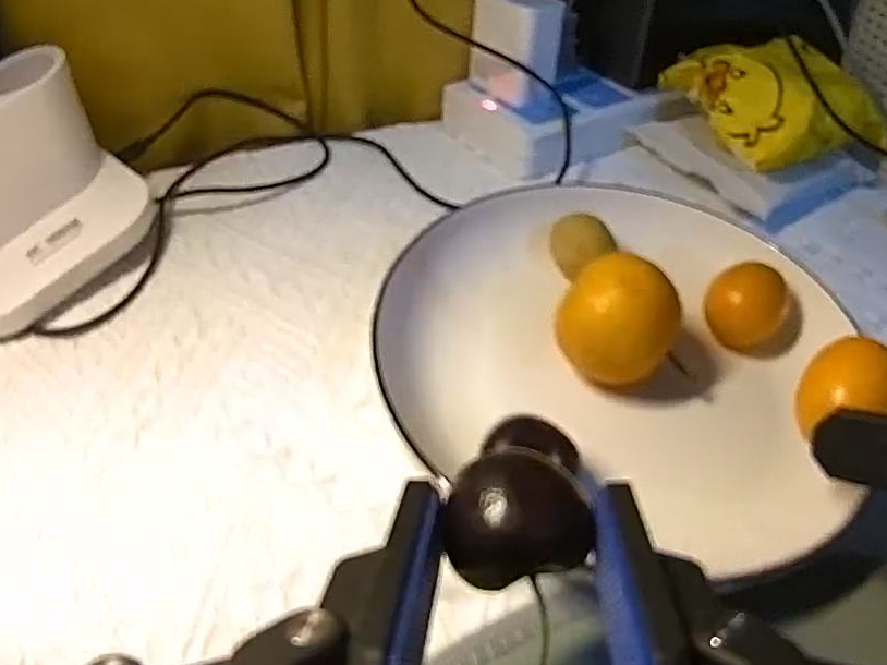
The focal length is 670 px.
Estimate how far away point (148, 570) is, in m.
0.160
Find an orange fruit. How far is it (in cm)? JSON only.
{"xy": [617, 325], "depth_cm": 20.4}
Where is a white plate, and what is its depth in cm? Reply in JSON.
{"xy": [720, 468], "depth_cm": 21.0}
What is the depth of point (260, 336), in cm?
23.2
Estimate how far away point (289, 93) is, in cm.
32.4
